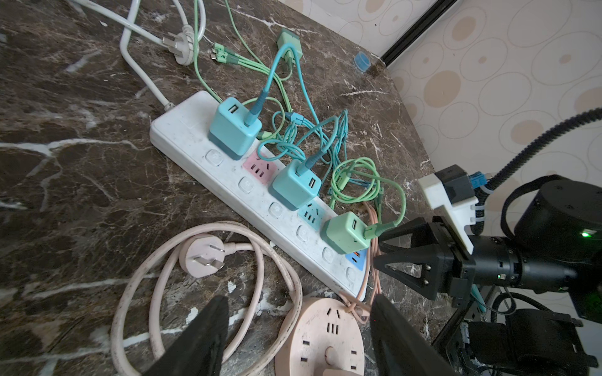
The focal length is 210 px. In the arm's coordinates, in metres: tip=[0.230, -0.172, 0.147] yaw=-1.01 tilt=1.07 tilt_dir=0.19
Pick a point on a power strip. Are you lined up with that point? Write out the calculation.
Power strip: at (182, 130)
Where the gripper would land, going straight down: (212, 310)
Error right in the picture ≈ -0.063 m
Error up in the picture ≈ 0.147 m
Picture right, in the arm's axes = (cos(yaw), sin(yaw)) = (cos(-1.01), sin(-1.01)) = (0.532, -0.847)
Picture up, in the arm's axes = (-sin(yaw), cos(yaw)) = (0.847, 0.532)
Move = error right * picture right + error up * picture up = -0.063 * (0.532, -0.847) + 0.147 * (0.847, 0.532) = (0.091, 0.132) m
New position = tip + move = (0.230, -0.172) + (0.091, 0.132) = (0.321, -0.040) m
Distance to move = sqrt(0.091^2 + 0.132^2) = 0.160 m
Lined up (within 0.02 m)? 0.160 >= 0.02, so no
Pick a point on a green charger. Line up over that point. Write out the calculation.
Green charger: at (345, 232)
Where the gripper would land, going straight down: (212, 310)
Error right in the picture ≈ 0.112 m
Error up in the picture ≈ 0.069 m
Picture right, in the arm's axes = (cos(yaw), sin(yaw)) = (cos(-1.01), sin(-1.01)) = (0.532, -0.847)
Picture up, in the arm's axes = (-sin(yaw), cos(yaw)) = (0.847, 0.532)
Move = error right * picture right + error up * picture up = 0.112 * (0.532, -0.847) + 0.069 * (0.847, 0.532) = (0.118, -0.058) m
New position = tip + move = (0.230, -0.172) + (0.118, -0.058) = (0.348, -0.230) m
Distance to move = sqrt(0.118^2 + (-0.058)^2) = 0.131 m
Lined up already (within 0.02 m)? 0.131 >= 0.02, so no
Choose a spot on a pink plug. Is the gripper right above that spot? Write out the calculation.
Pink plug: at (201, 257)
Where the gripper would land, going straight down: (212, 310)
Error right in the picture ≈ -0.022 m
Error up in the picture ≈ 0.039 m
Picture right, in the arm's axes = (cos(yaw), sin(yaw)) = (cos(-1.01), sin(-1.01)) = (0.532, -0.847)
Picture up, in the arm's axes = (-sin(yaw), cos(yaw)) = (0.847, 0.532)
Move = error right * picture right + error up * picture up = -0.022 * (0.532, -0.847) + 0.039 * (0.847, 0.532) = (0.021, 0.039) m
New position = tip + move = (0.230, -0.172) + (0.021, 0.039) = (0.251, -0.133) m
Distance to move = sqrt(0.021^2 + 0.039^2) = 0.044 m
Lined up (within 0.02 m)? 0.044 >= 0.02, so no
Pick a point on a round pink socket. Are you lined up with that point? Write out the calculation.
Round pink socket: at (322, 335)
Where the gripper would land, going straight down: (212, 310)
Error right in the picture ≈ 0.107 m
Error up in the picture ≈ -0.023 m
Picture right, in the arm's axes = (cos(yaw), sin(yaw)) = (cos(-1.01), sin(-1.01)) = (0.532, -0.847)
Picture up, in the arm's axes = (-sin(yaw), cos(yaw)) = (0.847, 0.532)
Move = error right * picture right + error up * picture up = 0.107 * (0.532, -0.847) + (-0.023) * (0.847, 0.532) = (0.037, -0.103) m
New position = tip + move = (0.230, -0.172) + (0.037, -0.103) = (0.267, -0.275) m
Distance to move = sqrt(0.037^2 + (-0.103)^2) = 0.109 m
Lined up (within 0.02 m)? 0.109 >= 0.02, so no
